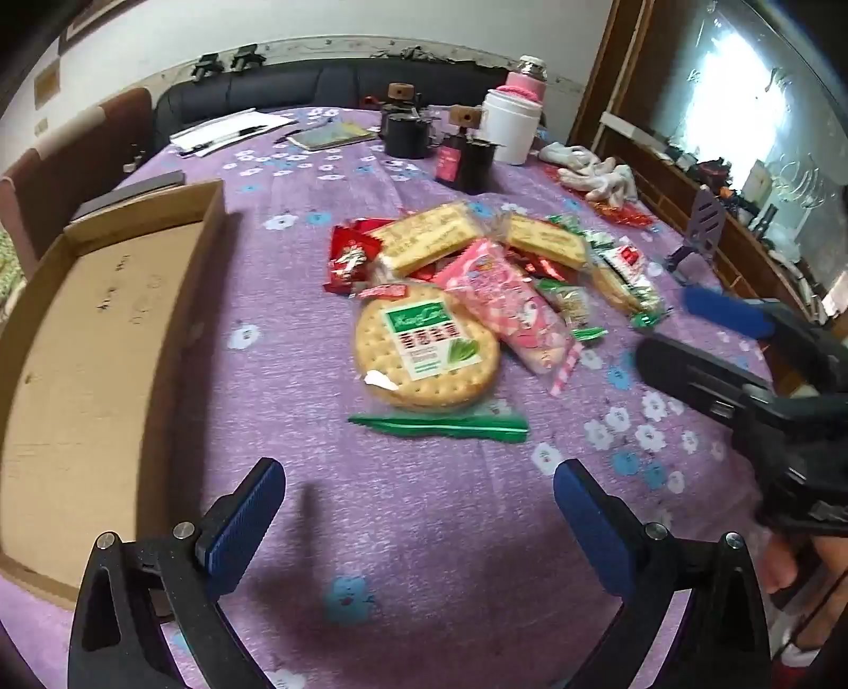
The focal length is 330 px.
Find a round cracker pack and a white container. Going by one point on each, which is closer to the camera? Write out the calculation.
Round cracker pack: pixel (434, 352), depth ≈ 15.8 cm
White container: pixel (510, 118), depth ≈ 34.1 cm
Compare the depths: 15.8 < 34.1
Closer to the camera: round cracker pack
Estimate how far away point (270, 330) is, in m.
0.172
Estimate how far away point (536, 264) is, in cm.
23.2
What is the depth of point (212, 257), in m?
0.199
